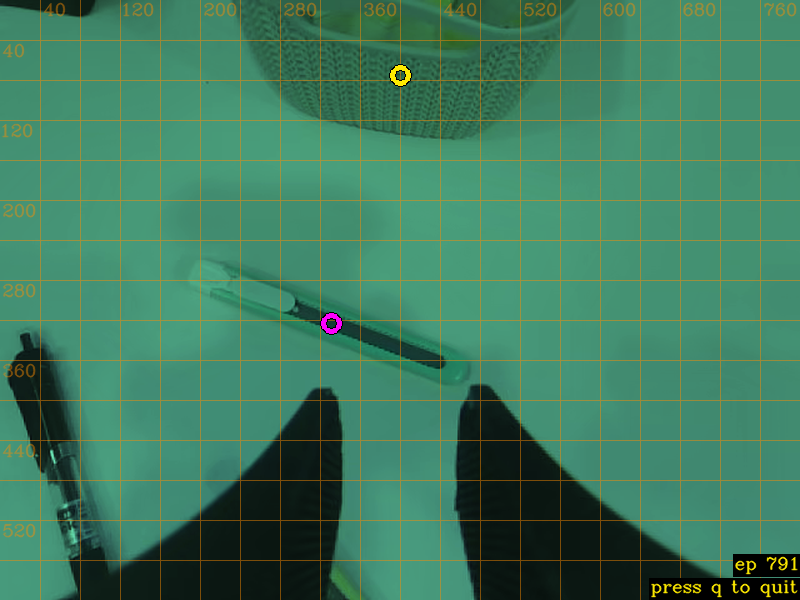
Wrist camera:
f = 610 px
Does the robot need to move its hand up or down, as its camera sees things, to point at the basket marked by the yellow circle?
up
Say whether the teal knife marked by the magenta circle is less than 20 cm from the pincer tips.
yes
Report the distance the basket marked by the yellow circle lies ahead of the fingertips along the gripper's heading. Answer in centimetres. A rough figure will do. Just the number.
17
